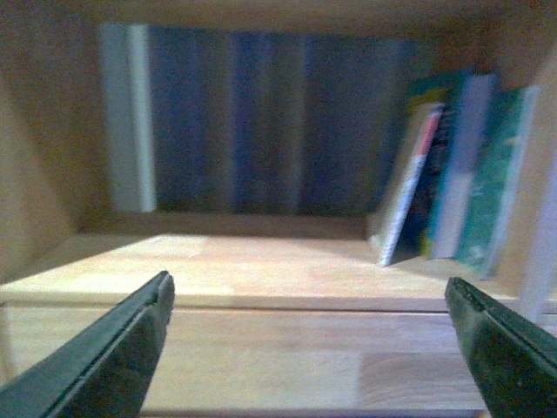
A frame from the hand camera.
> State the distance between the gripper fingertips and the teal book at pixel (492, 187). I need it in cm.
Approximately 38.5 centimetres
